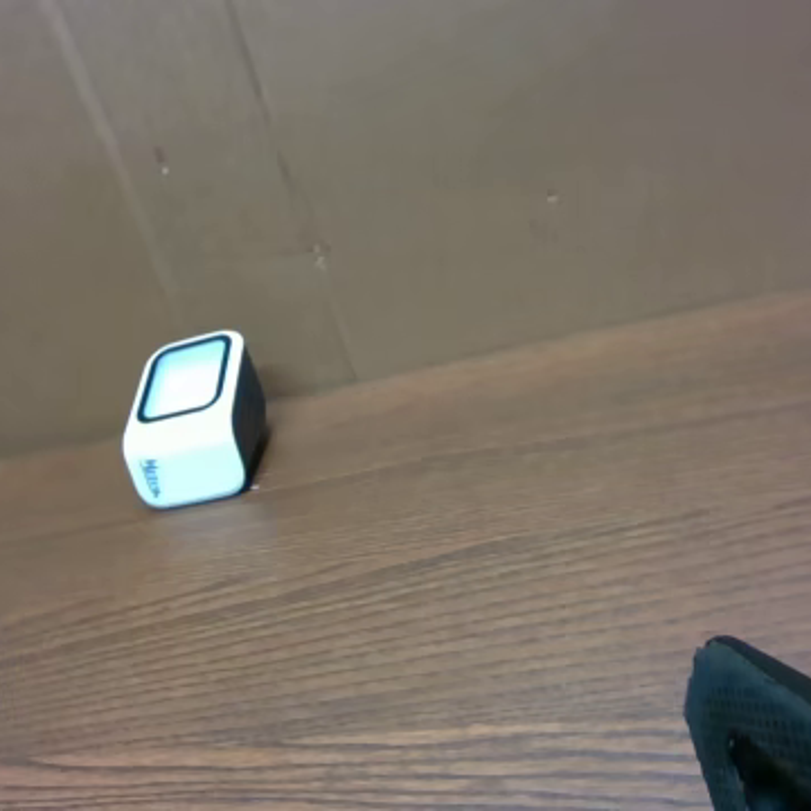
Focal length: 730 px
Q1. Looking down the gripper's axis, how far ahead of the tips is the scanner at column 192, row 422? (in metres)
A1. 0.403 metres

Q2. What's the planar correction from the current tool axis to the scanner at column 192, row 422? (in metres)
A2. Left: 0.111 metres; down: 0.161 metres

